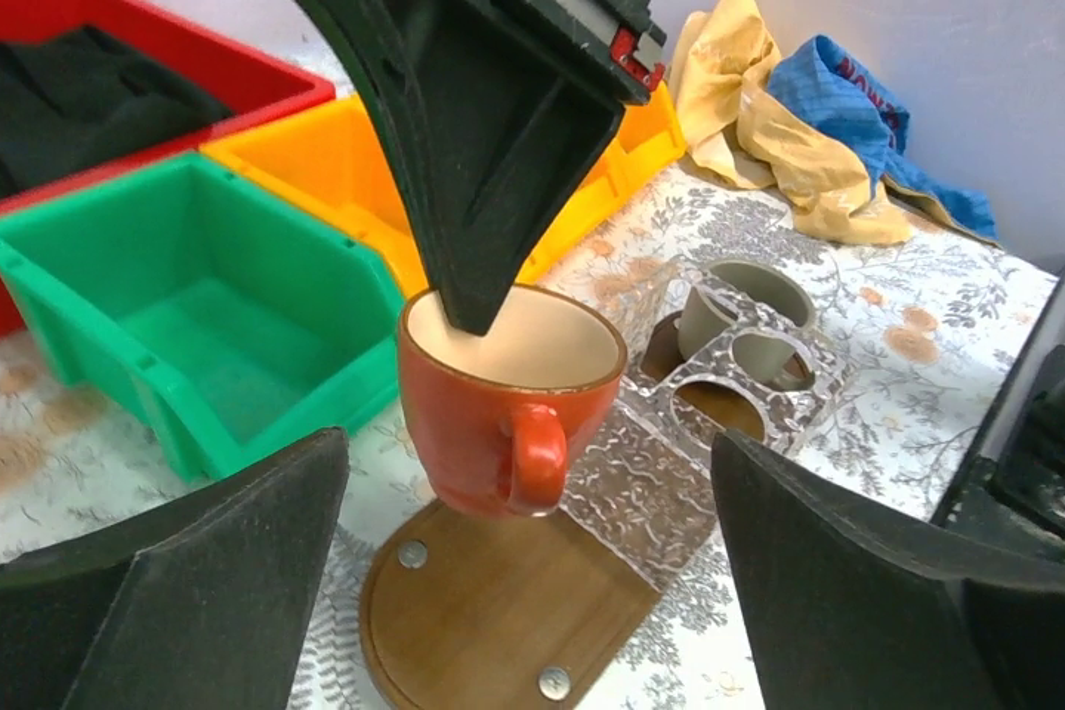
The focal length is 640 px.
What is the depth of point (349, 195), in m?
0.47
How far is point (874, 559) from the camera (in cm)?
7.9
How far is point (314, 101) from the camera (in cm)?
42.7
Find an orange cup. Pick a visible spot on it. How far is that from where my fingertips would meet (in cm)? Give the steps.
Where the fingertips would meet: at (530, 442), depth ≈ 14.9 cm
Orange cup: at (508, 392), depth ≈ 15.2 cm
Forward = object depth - fingertip depth = 15.2 - 14.9 = 0.3 cm
Right of the fingertips ≈ -0.5 cm
Down from the fingertips ≈ -1.1 cm
Total distance = √(forward² + right² + down²) = √(0.3² + (-0.5)² + (-1.1)²) = 1.2 cm
